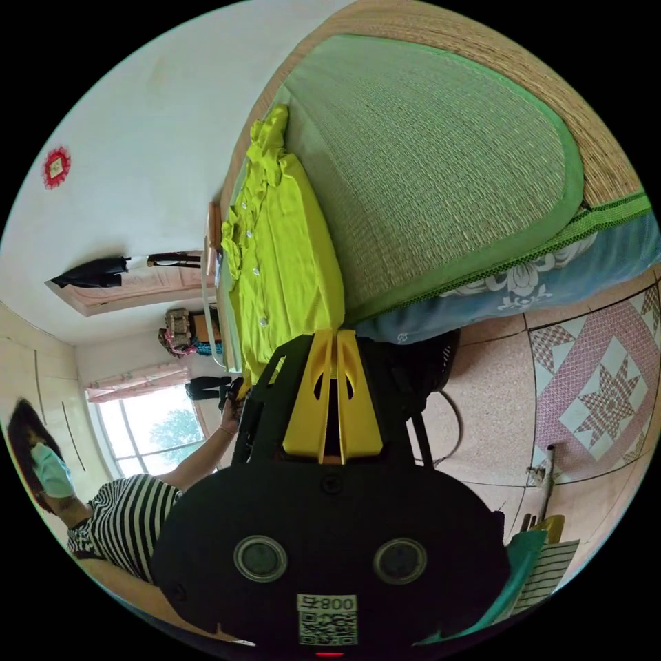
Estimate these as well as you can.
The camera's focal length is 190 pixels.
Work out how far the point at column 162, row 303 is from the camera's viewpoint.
64.6 inches from the camera.

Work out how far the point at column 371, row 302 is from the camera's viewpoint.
6.1 inches from the camera.

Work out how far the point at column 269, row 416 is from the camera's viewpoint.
2.7 inches from the camera.

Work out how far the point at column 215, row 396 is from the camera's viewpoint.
100.3 inches from the camera.

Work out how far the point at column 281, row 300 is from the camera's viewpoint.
11.2 inches from the camera.

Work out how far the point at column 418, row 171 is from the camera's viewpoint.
3.9 inches from the camera.

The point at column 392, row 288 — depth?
It's 5.4 inches away.

